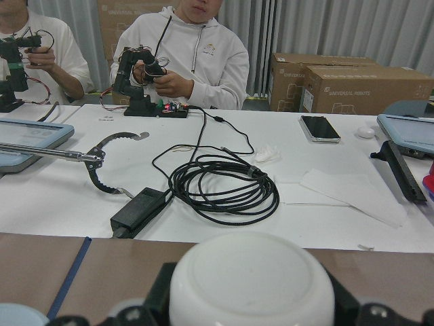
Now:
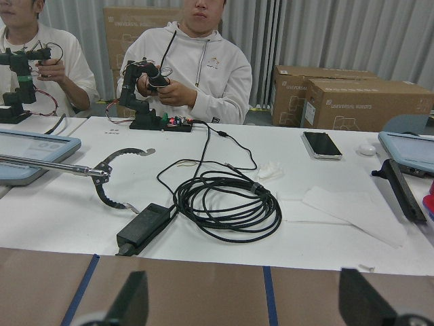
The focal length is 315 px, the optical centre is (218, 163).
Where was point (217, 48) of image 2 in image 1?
[213, 34]
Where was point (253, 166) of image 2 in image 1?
[250, 150]
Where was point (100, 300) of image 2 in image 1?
[92, 282]
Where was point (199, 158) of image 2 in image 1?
[195, 143]
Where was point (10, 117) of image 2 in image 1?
[2, 106]
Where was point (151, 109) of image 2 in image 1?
[146, 95]
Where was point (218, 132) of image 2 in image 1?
[214, 118]
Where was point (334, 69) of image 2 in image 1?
[332, 56]
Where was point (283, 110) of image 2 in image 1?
[281, 98]
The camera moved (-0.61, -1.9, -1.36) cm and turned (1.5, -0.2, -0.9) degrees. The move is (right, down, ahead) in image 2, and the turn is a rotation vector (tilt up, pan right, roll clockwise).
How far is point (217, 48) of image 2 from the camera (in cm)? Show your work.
Match in image 1: (213, 34)
Lens distortion: small
With the camera's turn undone = (213, 34) rotated by (-1.5, 0.2, 0.9) degrees = (216, 43)
Parallax in y = 43 - 48 = -5 px, too small to triangulate
Depth by eye ≈ 132.3 cm
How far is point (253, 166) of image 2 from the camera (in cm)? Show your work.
Match in image 1: (250, 150)
Lens distortion: small
With the camera's turn undone = (250, 150) rotated by (-1.5, 0.2, 0.9) degrees = (251, 159)
Parallax in y = 159 - 166 = -7 px, too small to triangulate
Depth by eye ≈ 83.0 cm
